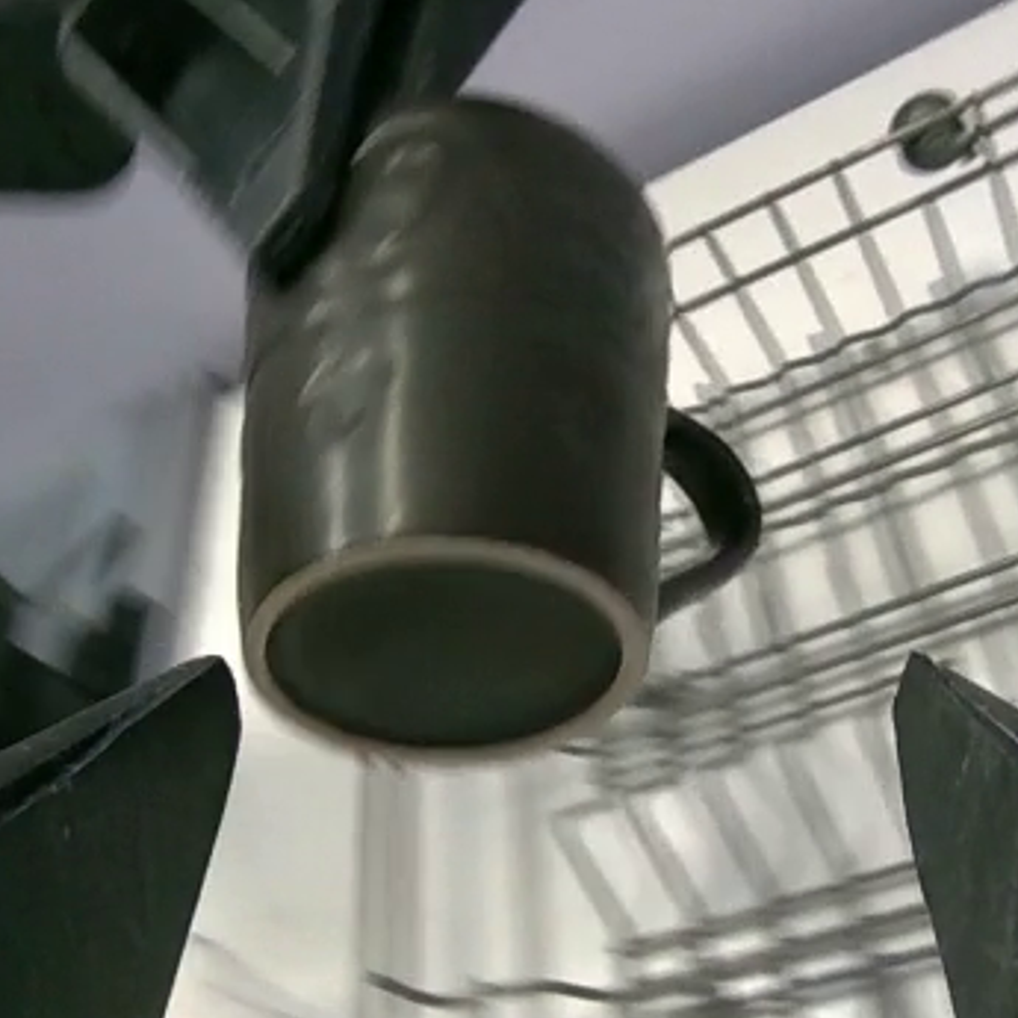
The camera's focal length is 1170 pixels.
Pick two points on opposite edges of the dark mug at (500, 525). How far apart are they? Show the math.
Physical size ≈ 9.0 cm
Edges: (500, 104), (500, 756)
Size in the image = 756 − 104 = 652 px
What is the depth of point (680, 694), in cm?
48.1
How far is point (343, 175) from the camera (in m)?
0.158
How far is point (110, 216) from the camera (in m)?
0.730
